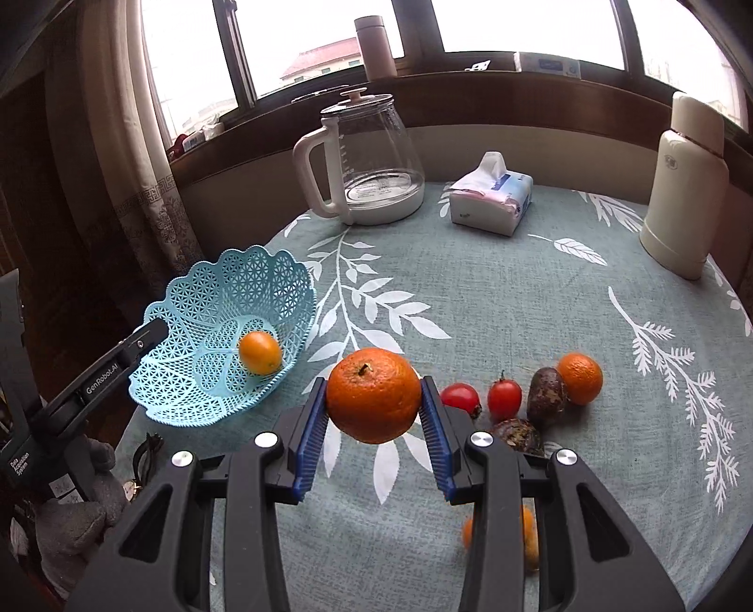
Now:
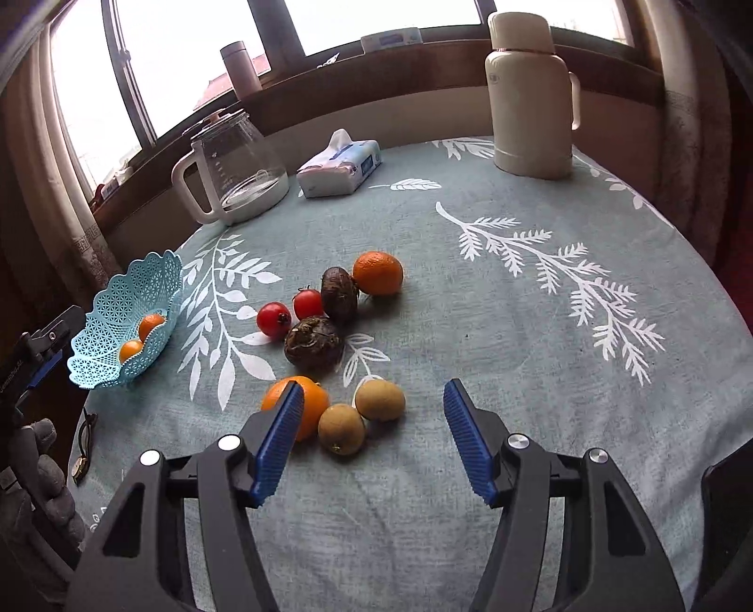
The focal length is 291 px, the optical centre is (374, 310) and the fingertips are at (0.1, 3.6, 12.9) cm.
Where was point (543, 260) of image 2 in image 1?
[689, 386]
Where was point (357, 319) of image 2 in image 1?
[552, 426]
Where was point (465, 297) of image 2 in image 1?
[638, 418]
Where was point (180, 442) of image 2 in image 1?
[317, 532]
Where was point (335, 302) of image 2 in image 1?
[551, 414]
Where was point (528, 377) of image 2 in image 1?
[666, 503]
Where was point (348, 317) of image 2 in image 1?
[549, 424]
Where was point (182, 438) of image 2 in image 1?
[321, 529]
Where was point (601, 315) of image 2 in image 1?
[714, 451]
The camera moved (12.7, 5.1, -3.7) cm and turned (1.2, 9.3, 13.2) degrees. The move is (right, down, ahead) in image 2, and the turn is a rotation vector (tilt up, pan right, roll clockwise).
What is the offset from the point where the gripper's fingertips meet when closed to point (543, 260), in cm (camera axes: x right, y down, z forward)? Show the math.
In image 1: (689, 386)
Lens distortion: too large to triangulate
Depth ≈ 21.6 cm
Right of the camera ≈ 14.6 cm
Down from the camera ≈ -4.4 cm
Offset = (right, down, depth) - fingertips = (14.6, -4.4, 21.6) - (0.1, 3.6, 12.9) = (14.5, -8.0, 8.7) cm
Would closing now pinch that exact spot? no
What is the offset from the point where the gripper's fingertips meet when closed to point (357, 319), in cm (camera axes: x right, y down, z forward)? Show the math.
In image 1: (552, 426)
Lens distortion: too large to triangulate
Depth ≈ 22.5 cm
Right of the camera = (x - centre x) · depth / focal length = (357 - 374) · 22.5 / 291 = -1.3 cm
Down from the camera = (y - centre y) · depth / focal length = (319 - 310) · 22.5 / 291 = 0.7 cm
Offset = (right, down, depth) - fingertips = (-1.3, 0.7, 22.5) - (0.1, 3.6, 12.9) = (-1.4, -2.9, 9.6) cm
Would closing now pinch that exact spot? no
